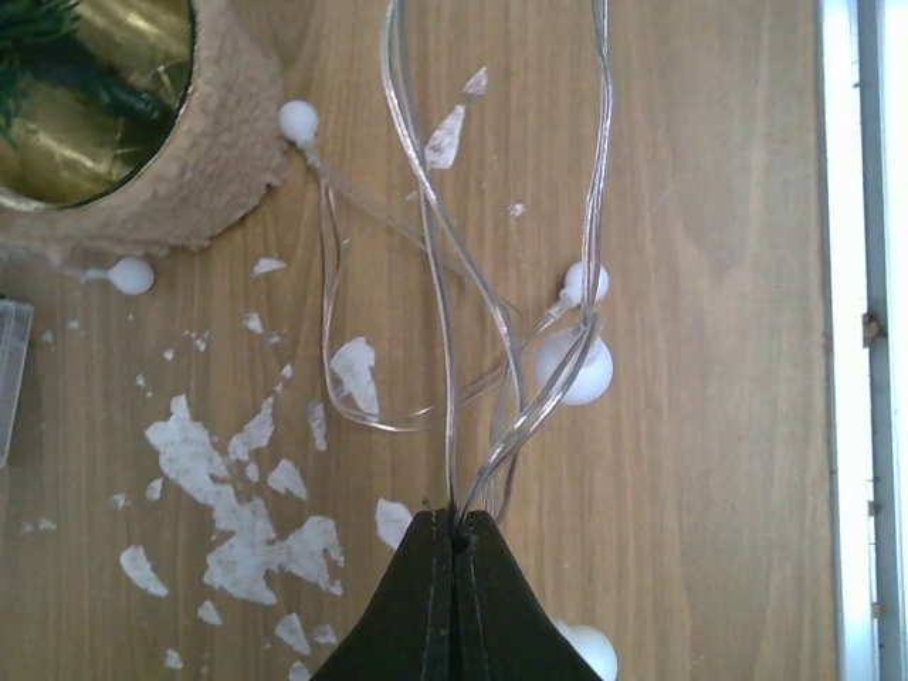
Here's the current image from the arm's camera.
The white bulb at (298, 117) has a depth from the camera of 22 cm.
